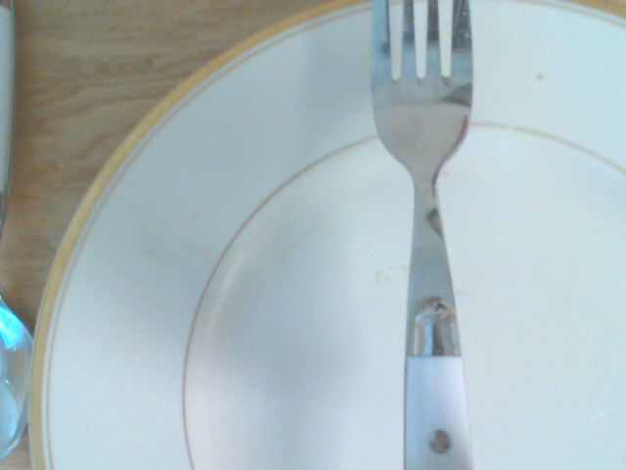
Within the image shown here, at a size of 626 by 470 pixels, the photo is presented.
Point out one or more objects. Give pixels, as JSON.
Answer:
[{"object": "fork", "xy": [427, 255]}]

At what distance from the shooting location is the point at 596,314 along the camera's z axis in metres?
0.196

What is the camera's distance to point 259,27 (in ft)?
0.680

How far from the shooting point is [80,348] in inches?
7.32

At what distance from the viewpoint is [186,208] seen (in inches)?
7.55

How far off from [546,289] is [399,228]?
0.169 feet

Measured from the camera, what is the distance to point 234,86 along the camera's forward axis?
190 millimetres

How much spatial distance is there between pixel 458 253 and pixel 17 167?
0.155 meters

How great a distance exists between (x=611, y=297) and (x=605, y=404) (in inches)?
1.38

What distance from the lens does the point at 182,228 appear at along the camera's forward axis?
0.192 meters

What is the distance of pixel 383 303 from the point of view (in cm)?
19.9

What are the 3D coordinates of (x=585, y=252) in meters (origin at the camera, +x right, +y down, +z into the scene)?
(0.089, 0.007, 0.196)

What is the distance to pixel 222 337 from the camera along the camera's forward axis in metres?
0.201

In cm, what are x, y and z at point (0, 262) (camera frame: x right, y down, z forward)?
(-10.8, 1.2, 20.7)

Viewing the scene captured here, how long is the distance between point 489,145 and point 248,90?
0.081 metres
